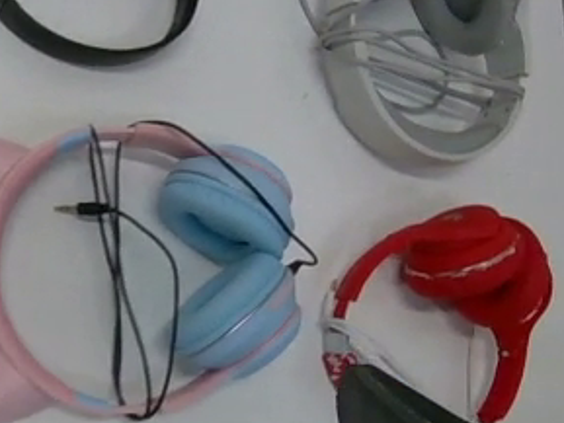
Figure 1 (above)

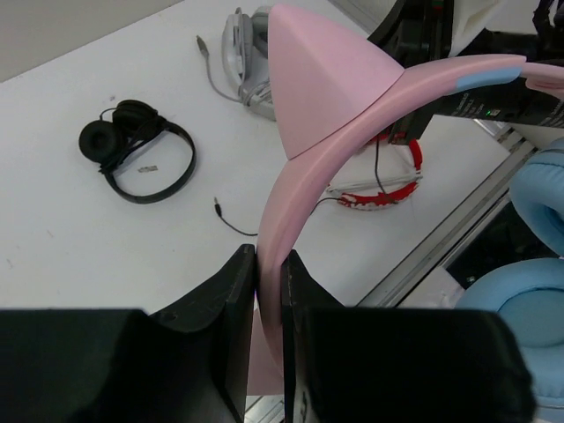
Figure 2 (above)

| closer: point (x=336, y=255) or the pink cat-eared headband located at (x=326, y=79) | The pink cat-eared headband located at (x=326, y=79). |
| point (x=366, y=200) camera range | 55.7 centimeters. |
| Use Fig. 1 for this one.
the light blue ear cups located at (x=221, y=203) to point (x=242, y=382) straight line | 13.5 centimeters. |
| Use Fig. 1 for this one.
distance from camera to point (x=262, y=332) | 44.6 centimeters. |
